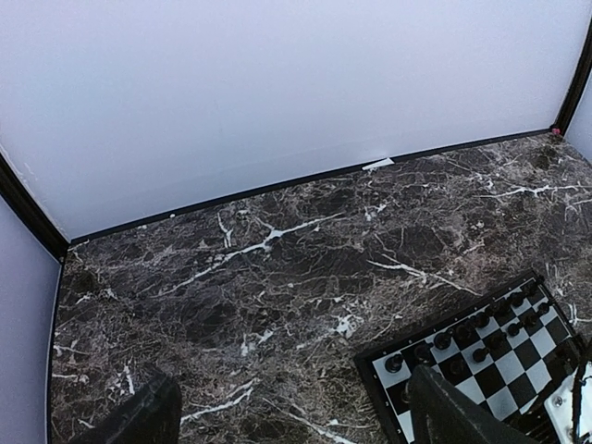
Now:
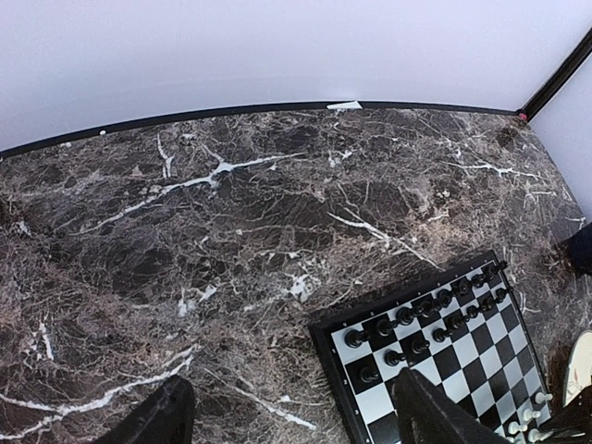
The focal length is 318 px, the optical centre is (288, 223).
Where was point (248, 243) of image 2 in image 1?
[298, 294]
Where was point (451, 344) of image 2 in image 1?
[493, 363]
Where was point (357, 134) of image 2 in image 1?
[390, 188]
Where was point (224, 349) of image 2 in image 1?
[279, 381]
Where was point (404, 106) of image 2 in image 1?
[433, 153]
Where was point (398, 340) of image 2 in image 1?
[437, 363]
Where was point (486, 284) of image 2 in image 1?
[526, 301]
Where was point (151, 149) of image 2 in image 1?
[213, 225]
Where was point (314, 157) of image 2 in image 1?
[352, 215]
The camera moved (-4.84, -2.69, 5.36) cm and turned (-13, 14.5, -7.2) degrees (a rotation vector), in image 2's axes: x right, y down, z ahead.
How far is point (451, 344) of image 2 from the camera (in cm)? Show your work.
Match in image 1: (493, 363)
Lens distortion: too large to triangulate
Depth by eye ≈ 29.7 cm
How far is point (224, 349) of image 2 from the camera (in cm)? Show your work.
Match in image 1: (279, 381)
Lens distortion: too large to triangulate
Depth by eye ≈ 27.3 cm
